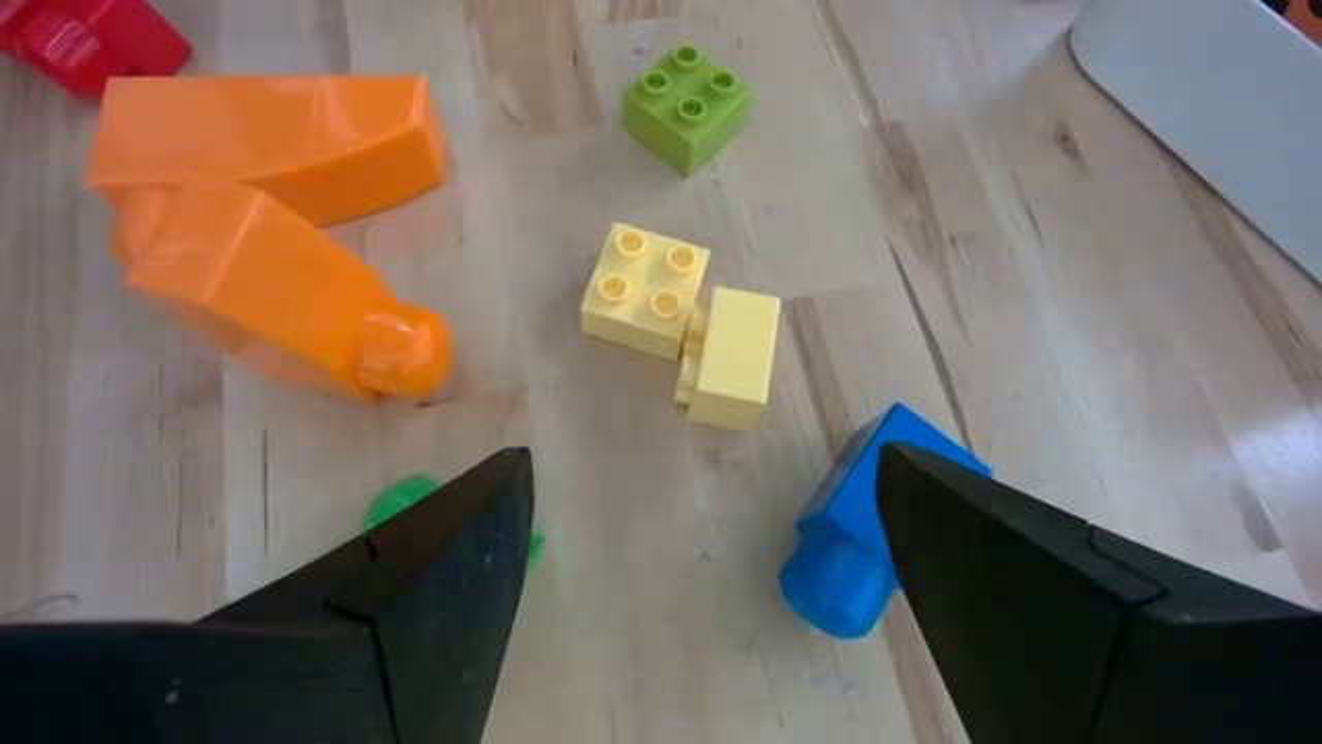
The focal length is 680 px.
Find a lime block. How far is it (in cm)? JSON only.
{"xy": [688, 94], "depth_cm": 22.7}
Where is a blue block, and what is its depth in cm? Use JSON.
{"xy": [868, 548], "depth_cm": 16.7}
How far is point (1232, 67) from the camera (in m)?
0.22
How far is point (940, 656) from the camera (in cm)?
9.0
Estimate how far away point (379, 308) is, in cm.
18.6
